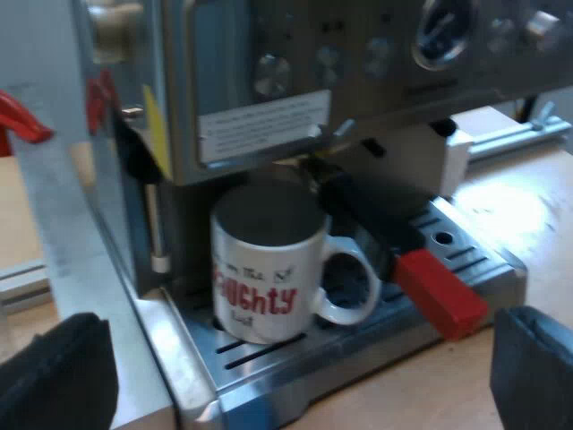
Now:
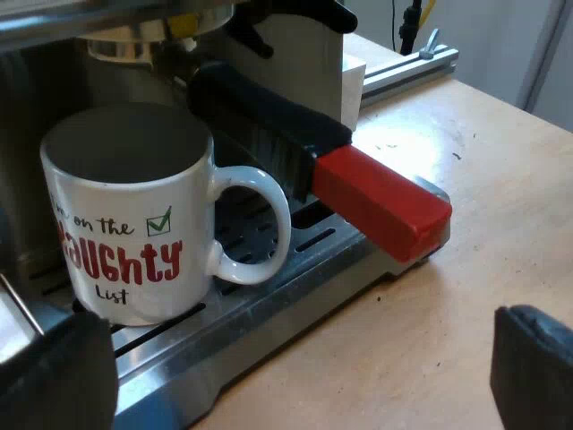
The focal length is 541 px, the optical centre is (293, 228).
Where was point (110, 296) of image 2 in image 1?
[241, 319]
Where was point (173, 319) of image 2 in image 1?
[282, 342]
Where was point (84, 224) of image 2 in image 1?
[232, 268]
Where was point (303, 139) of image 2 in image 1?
[391, 243]
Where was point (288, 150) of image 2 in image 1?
[379, 248]
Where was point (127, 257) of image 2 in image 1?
[257, 295]
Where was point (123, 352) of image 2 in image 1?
[243, 362]
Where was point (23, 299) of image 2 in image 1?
[179, 311]
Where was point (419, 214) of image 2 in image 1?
[460, 311]
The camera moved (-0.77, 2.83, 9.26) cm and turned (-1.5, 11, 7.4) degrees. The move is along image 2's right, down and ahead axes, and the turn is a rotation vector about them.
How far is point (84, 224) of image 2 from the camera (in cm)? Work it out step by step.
Same point in image 1: (232, 268)
Lens distortion: small
With the camera's turn undone = (232, 268) rotated by (1.5, -11, -7.4) degrees = (129, 270)
Disparity in y = 270 - 224 = 46 px
Pixels from centre = 270 - 228 = 42 px
Depth = (focal length * move down - pixels from centre * move ahead) / disparity = (541 * 2.83 - 42 * 9.26) / 46 = (1531.03 - 388.92) / 46 = 1142.11 / 46 = 24.8 cm
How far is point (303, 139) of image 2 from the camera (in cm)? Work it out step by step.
Same point in image 1: (391, 243)
Lens distortion: small
With the camera's turn undone = (391, 243) rotated by (1.5, -11, -7.4) degrees = (287, 223)
Disparity in y = 223 - 139 = 84 px
Pixels from centre = 223 - 228 = -5 px
Depth = (focal length * move down - pixels from centre * move ahead) / disparity = (541 * 2.83 - (-5) * 9.26) / 84 = (1531.03 - (-46.3)) / 84 = 1577.33 / 84 = 18.8 cm
